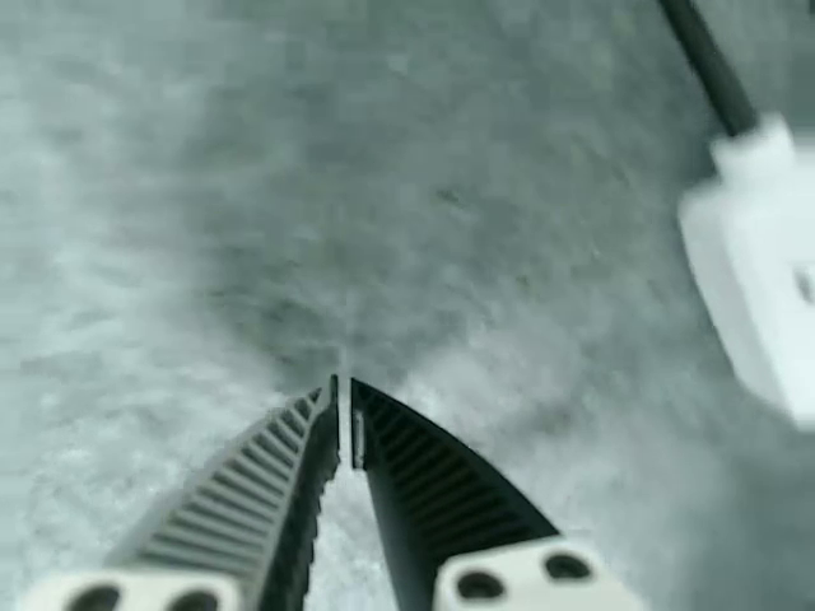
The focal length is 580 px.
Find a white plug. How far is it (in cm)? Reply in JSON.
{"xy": [748, 222], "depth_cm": 9.1}
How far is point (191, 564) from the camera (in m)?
0.075
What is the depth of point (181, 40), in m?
0.089
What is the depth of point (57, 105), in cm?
9.3
